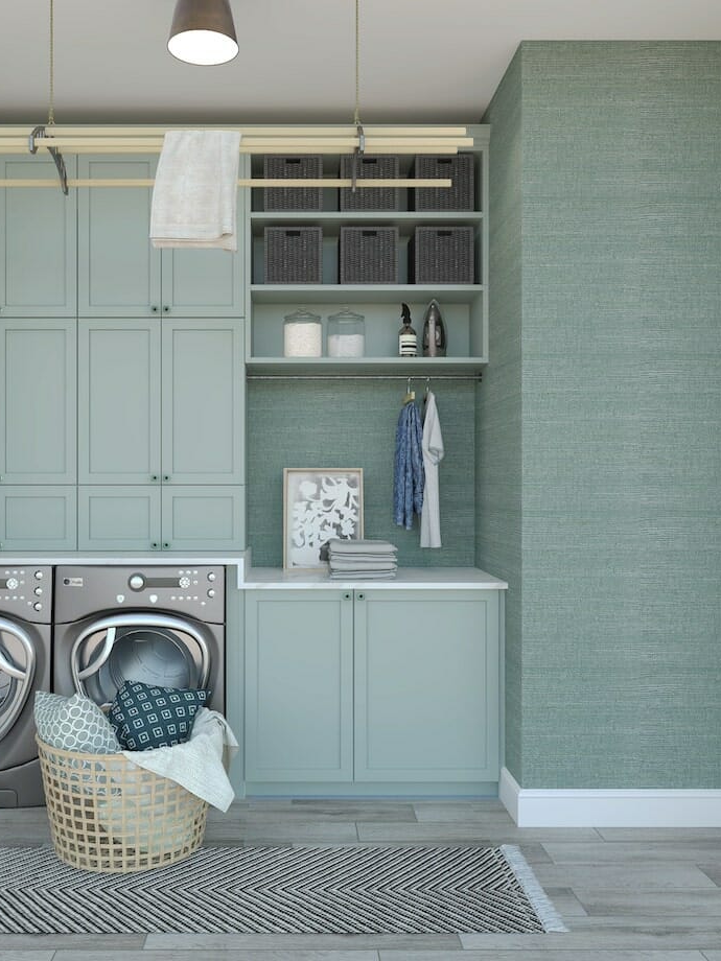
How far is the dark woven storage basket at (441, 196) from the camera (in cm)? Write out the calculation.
Edges: (413, 192), (476, 192)
Actual span ≈ 27.1 cm
Span in the image = 476 − 413 = 63 px
Focal length ≈ 920 px
Distance from the camera = focal length × actual span / span in the image = 920 × 27.1 / 63 = 395.7 cm
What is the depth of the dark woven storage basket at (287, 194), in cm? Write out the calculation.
Edges: (260, 193), (322, 193)
Actual span ≈ 26.4 cm
Span in the image = 322 − 260 = 62 px
Distance from the camera = focal length × actual span / span in the image = 920 × 26.4 / 62 = 391.7 cm
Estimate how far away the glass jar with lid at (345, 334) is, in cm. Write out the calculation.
Edges: (346, 309), (346, 359)
Actual span ≈ 22.3 cm
Span in the image = 359 − 309 = 50 px
Distance from the camera = focal length × actual span / span in the image = 920 × 22.3 / 50 = 410.3 cm
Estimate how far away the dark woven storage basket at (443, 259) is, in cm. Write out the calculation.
Edges: (411, 255), (476, 255)
Actual span ≈ 28.0 cm
Span in the image = 476 − 411 = 65 px
Distance from the camera = focal length × actual span / span in the image = 920 × 28.0 / 65 = 396.3 cm
